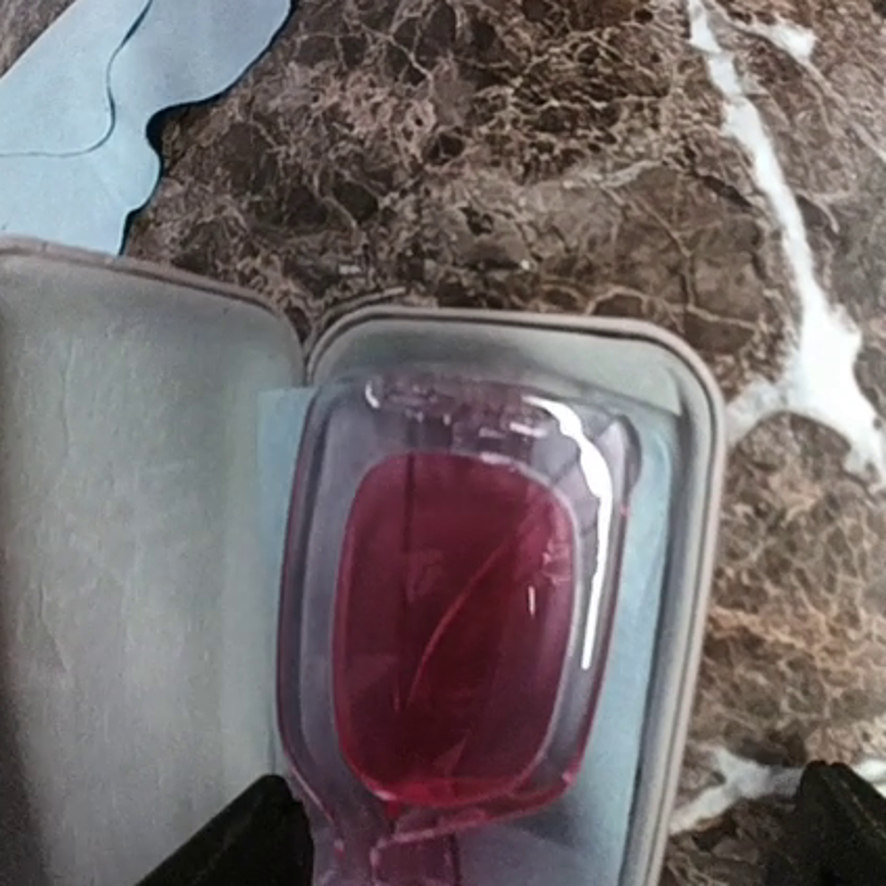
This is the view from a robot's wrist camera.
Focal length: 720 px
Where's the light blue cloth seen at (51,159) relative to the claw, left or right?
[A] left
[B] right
[A] left
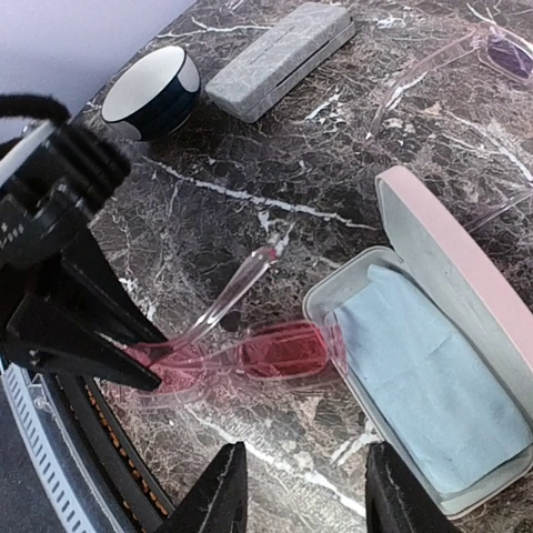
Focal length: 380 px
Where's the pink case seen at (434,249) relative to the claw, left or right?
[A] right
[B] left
[A] right
